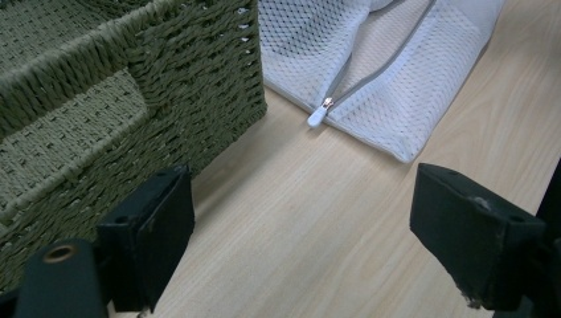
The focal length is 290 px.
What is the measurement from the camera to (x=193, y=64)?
0.158 m

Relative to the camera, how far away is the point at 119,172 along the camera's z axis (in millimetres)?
155

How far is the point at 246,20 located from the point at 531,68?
0.959ft

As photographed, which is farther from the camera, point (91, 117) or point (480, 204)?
point (91, 117)

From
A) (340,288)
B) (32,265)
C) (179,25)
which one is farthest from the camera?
(340,288)

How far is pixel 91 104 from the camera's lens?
0.830ft

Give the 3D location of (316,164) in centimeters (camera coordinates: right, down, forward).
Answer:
(2.8, 0.4, 22.0)

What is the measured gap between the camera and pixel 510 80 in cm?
27.4

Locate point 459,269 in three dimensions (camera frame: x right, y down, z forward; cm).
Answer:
(4.7, 2.9, 7.4)

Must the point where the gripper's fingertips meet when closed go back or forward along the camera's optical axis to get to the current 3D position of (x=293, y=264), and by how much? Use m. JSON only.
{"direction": "forward", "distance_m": 0.064}

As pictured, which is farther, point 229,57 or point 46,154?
point 46,154

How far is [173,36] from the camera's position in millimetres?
140

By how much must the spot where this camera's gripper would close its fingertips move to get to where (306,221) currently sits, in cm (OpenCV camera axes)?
(0.8, 3.5, 8.0)

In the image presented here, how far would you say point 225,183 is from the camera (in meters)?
0.210

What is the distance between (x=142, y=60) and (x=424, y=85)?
0.237 m

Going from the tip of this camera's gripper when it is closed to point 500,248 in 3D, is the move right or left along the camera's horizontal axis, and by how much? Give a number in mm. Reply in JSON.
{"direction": "right", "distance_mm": 39}

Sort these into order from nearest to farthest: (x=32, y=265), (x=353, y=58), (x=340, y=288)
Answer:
(x=32, y=265) → (x=340, y=288) → (x=353, y=58)

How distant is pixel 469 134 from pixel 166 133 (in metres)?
0.233

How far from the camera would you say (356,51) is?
29.0cm

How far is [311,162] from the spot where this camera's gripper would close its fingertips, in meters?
0.108

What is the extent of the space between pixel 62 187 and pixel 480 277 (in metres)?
0.163

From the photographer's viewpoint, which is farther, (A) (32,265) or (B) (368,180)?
(B) (368,180)

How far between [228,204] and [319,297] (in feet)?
0.275

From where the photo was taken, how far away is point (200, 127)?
0.620 ft

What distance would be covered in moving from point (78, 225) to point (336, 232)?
15.0cm

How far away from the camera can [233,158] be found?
223 millimetres

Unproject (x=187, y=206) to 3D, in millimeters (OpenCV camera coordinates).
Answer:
(-30, 15, 91)
